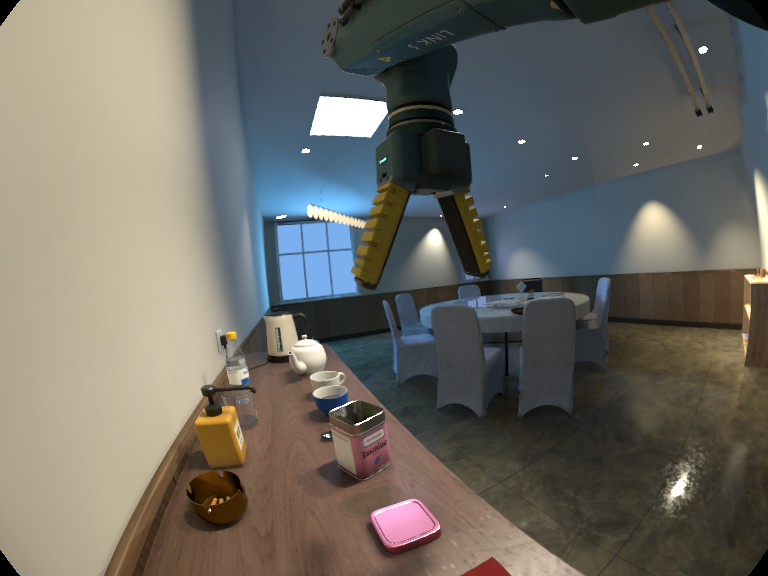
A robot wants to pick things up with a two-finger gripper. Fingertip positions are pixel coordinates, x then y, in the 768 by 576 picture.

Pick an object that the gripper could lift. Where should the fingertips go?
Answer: [[375, 547], [444, 528]]

